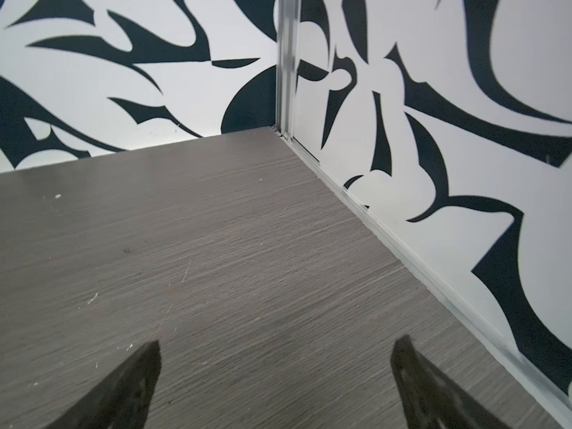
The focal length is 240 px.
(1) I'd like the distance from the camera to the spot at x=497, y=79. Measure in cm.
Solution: 22.8 centimetres
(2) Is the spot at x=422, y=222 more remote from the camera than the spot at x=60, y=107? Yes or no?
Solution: no
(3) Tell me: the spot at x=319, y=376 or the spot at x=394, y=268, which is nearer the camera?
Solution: the spot at x=319, y=376
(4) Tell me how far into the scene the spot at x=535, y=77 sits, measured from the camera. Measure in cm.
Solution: 20.6 centimetres
